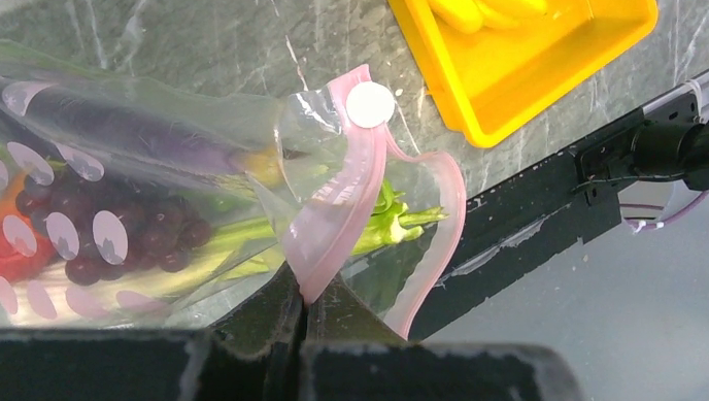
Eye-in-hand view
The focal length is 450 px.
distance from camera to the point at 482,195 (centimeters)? 48.7
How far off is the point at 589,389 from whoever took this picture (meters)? 0.607
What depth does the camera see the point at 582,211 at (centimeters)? 54.3
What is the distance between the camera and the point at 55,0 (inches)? 12.3
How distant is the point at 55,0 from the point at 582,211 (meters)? 0.566
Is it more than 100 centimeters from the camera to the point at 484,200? no
